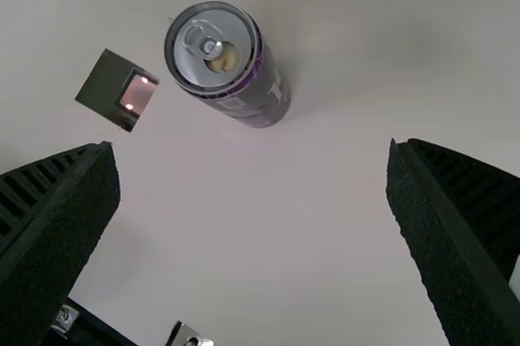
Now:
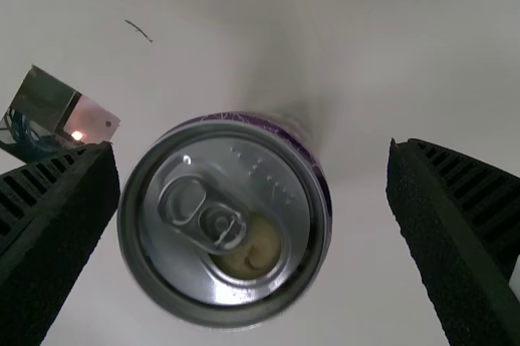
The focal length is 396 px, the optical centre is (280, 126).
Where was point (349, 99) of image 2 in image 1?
[314, 58]
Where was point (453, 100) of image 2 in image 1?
[385, 55]
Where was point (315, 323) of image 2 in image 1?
[295, 219]
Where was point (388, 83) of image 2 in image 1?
[340, 47]
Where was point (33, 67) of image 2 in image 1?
[105, 50]
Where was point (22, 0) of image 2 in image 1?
[101, 8]
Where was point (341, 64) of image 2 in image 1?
[308, 36]
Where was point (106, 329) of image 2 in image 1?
[145, 229]
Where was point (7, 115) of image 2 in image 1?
[87, 82]
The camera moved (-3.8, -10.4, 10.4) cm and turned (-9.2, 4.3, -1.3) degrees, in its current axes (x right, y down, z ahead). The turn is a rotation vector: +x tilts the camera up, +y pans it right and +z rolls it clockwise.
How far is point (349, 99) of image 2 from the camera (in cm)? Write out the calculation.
Match in image 1: (314, 58)
Lens distortion: small
With the camera's turn undone = (314, 58) rotated by (9.2, -4.3, 1.3) degrees = (287, -9)
Disparity in y = -9 - 99 = -108 px
Pixels from centre = -9 - 126 = -135 px
Depth = (focal length × move down - pixels from centre × move ahead) / disparity = (396 × (-10.4) - (-135) × 10.4) / (-108) = (-4118.4 - (-1404)) / (-108) = -2714.4 / (-108) = 25.1 cm
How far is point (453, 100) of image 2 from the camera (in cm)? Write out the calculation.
Match in image 1: (385, 55)
Lens distortion: small
With the camera's turn undone = (385, 55) rotated by (9.2, -4.3, 1.3) degrees = (360, -9)
Disparity in y = -9 - 100 = -109 px
Pixels from centre = -9 - 126 = -135 px
Depth = (focal length × move down - pixels from centre × move ahead) / disparity = (396 × (-10.4) - (-135) × 10.4) / (-109) = (-4118.4 - (-1404)) / (-109) = -2714.4 / (-109) = 24.9 cm
